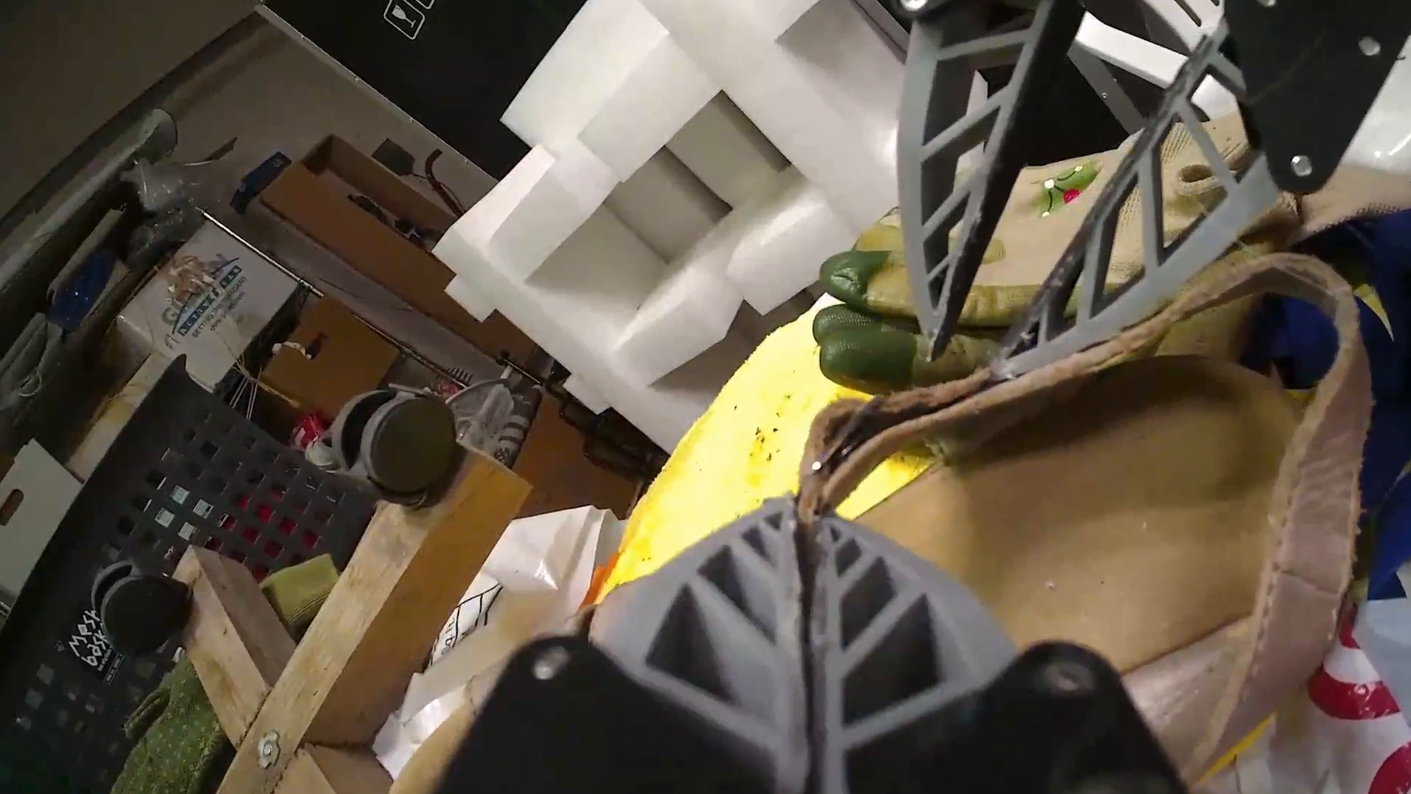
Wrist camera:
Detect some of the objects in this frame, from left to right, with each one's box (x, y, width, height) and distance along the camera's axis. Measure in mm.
- cardboard box: [117, 223, 180, 166]; 1750 mm
- cardboard box: [259, 136, 278, 226]; 2361 mm
- cardboard box: [261, 297, 139, 124]; 1906 mm
- white plastic bag: [374, 507, 250, 268]; 408 mm
- green dotted glove: [813, 115, 433, 280]; 226 mm

